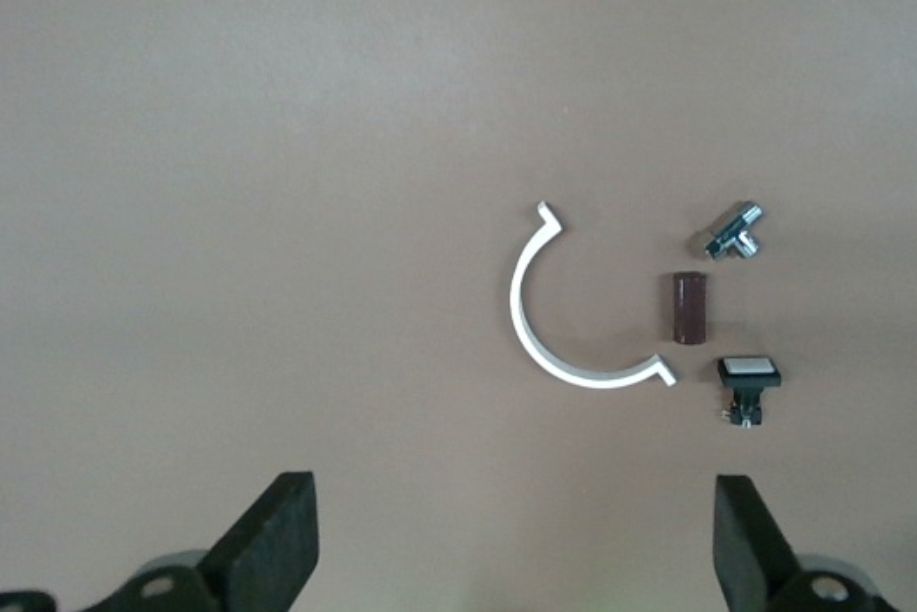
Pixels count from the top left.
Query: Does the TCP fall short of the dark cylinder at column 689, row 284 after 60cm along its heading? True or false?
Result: False.
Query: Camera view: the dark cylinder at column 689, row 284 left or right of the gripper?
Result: right
